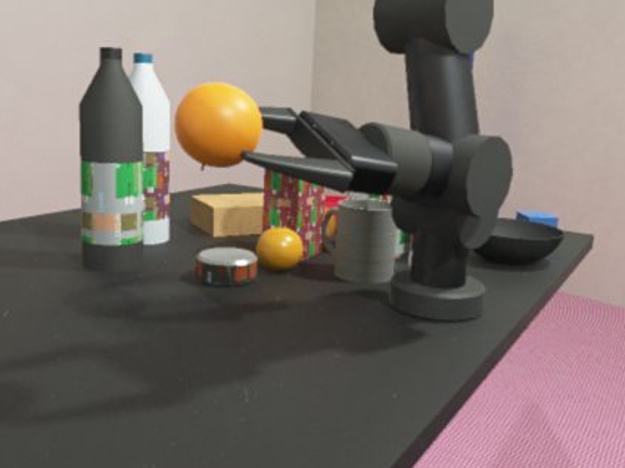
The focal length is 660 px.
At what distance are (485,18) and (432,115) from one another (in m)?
0.12

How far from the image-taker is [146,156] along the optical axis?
41.95 inches

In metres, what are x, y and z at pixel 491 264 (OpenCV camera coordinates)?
(0.290, 0.049, 1.093)

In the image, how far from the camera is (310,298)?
86.8 cm

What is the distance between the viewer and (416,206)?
2.648 feet

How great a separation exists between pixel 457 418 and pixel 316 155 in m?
2.04

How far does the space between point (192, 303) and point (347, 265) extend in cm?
24.2

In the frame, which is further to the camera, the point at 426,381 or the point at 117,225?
the point at 117,225

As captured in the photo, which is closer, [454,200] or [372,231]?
[454,200]

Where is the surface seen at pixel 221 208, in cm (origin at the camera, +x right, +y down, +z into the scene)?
(-16.1, -4.6, 117.1)

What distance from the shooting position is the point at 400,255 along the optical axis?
110.4 cm

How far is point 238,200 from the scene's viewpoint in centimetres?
124.2

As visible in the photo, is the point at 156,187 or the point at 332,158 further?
the point at 156,187

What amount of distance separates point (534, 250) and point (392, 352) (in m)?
0.45

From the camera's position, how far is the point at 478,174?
0.71 metres

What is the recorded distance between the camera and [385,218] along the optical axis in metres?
0.93

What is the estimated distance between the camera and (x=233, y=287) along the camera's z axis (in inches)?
35.15
